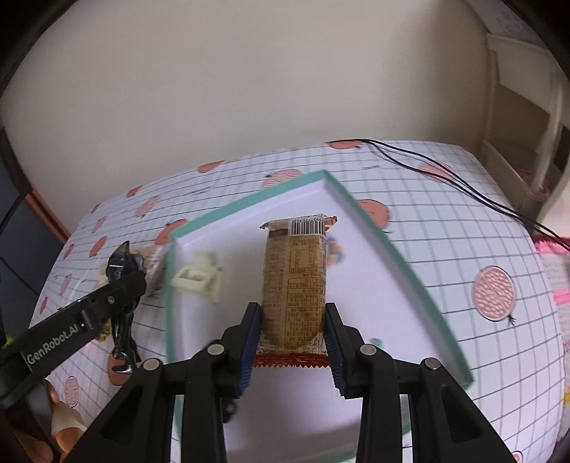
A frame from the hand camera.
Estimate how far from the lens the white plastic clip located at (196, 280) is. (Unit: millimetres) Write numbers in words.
two hundred thirteen millimetres
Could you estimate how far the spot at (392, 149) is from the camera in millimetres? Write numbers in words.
three hundred thirty-five millimetres
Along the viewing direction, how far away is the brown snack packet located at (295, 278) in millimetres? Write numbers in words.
one hundred twenty millimetres
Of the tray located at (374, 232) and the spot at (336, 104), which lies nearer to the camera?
the tray located at (374, 232)
